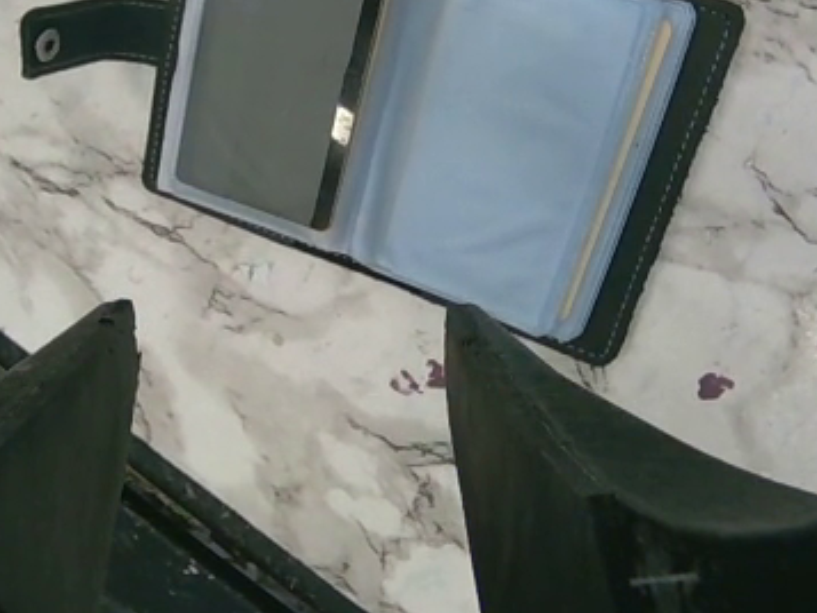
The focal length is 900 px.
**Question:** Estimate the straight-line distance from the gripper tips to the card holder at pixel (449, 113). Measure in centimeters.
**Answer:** The fingertips are 11.4 cm from the card holder at pixel (449, 113).

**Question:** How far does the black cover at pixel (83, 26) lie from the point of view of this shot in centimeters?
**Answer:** The camera is 26.6 cm from the black cover at pixel (83, 26).

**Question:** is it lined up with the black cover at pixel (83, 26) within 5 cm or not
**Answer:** No

